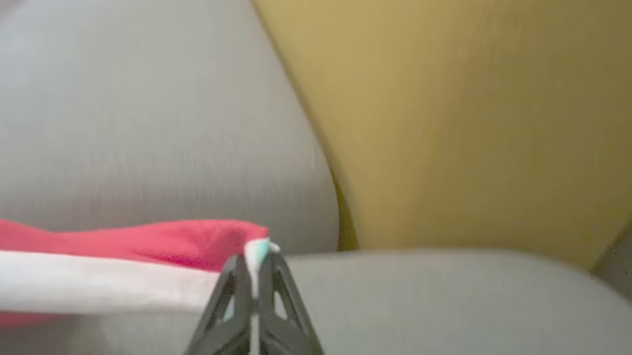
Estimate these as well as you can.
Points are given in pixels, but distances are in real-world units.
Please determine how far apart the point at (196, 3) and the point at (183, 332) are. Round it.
0.83 m

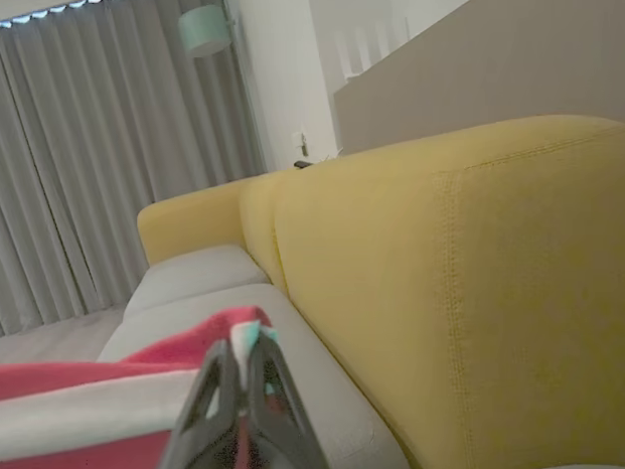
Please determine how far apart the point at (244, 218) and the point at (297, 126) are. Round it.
0.50 m

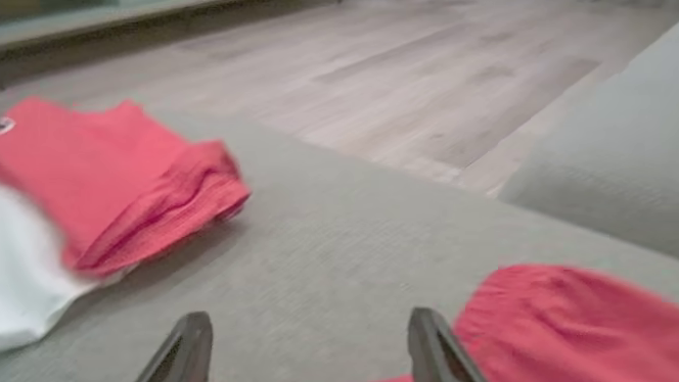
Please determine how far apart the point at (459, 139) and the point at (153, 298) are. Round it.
1.24 m

